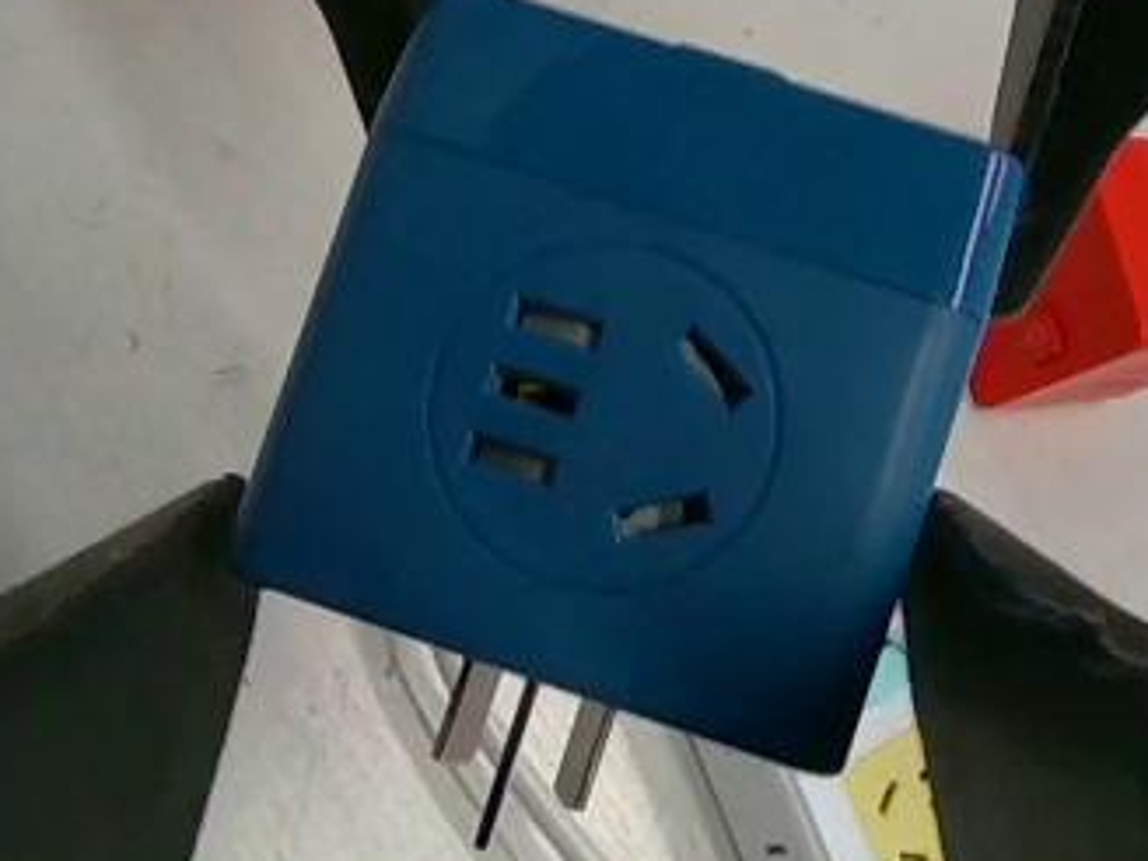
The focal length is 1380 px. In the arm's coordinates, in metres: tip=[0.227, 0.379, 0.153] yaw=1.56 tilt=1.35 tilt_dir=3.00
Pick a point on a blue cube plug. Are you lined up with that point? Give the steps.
Blue cube plug: pixel (649, 313)
Spot straight below the gripper: (573, 519)
Offset right in the image ≈ -0.011 m (as if seen from straight overhead; perspective puts the point's pixel right of the landing spot)
Offset up in the image ≈ 0.008 m
Image right, in the arm's axes = (cos(yaw), sin(yaw)) = (cos(1.56), sin(1.56)) = (0.011, 1.000)
Image up, in the arm's axes = (-sin(yaw), cos(yaw)) = (-1.000, 0.011)
Move = offset right × image right + offset up × image up = -0.011 × (0.011, 1.000) + 0.008 × (-1.000, 0.011) = (-0.008, -0.011) m
Target = tip + move = (0.227, 0.379) + (-0.008, -0.011) = (0.219, 0.368) m
Distance to move = √((-0.008)² + (-0.011)²) = 0.014 m
Lined up (within 0.02 m)? 0.014 < 0.02, so yes
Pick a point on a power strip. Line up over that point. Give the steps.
Power strip: pixel (834, 852)
Spot straight below the gripper: (573, 519)
Offset right in the image ≈ 0.117 m
Offset up in the image ≈ -0.021 m
Image right, in the arm's axes = (cos(yaw), sin(yaw)) = (cos(1.56), sin(1.56)) = (0.011, 1.000)
Image up, in the arm's axes = (-sin(yaw), cos(yaw)) = (-1.000, 0.011)
Move = offset right × image right + offset up × image up = 0.117 × (0.011, 1.000) + (-0.021) × (-1.000, 0.011) = (0.022, 0.117) m
Target = tip + move = (0.227, 0.379) + (0.022, 0.117) = (0.249, 0.496) m
Distance to move = √(0.022² + 0.117²) = 0.119 m
Lined up to begin with (within 0.02 m)? 0.119 ≥ 0.02, so no
